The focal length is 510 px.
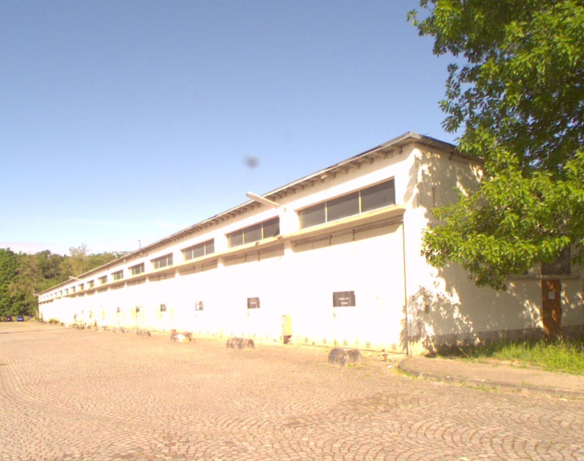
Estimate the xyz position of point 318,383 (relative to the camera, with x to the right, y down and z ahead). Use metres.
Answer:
(0.48, 2.98, 9.73)

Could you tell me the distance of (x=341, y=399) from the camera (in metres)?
8.12

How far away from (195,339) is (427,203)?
13296mm

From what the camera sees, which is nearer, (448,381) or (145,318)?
(448,381)

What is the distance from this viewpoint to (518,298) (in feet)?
50.4

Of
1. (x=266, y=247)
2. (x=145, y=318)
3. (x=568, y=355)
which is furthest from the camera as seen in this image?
(x=145, y=318)

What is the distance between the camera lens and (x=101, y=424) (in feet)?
21.3

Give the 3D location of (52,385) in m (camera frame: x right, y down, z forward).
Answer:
(-5.39, 3.38, 10.47)

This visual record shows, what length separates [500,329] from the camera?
14754 millimetres

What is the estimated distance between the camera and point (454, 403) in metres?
7.81

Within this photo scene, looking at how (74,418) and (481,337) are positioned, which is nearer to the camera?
(74,418)

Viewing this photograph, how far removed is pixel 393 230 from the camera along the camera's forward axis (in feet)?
47.3

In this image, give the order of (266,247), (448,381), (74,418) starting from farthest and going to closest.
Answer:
(266,247), (448,381), (74,418)

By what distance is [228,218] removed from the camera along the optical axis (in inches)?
906

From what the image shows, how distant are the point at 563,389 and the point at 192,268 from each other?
835 inches

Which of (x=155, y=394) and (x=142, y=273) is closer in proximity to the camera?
(x=155, y=394)

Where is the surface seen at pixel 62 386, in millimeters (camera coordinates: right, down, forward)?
(-5005, 3314, 10186)

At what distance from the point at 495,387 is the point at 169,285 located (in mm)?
23930

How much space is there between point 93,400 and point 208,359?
5968 mm

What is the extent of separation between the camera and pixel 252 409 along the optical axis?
744 centimetres

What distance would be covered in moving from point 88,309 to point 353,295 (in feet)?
147

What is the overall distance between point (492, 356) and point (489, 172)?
177 inches

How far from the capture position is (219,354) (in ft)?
51.0
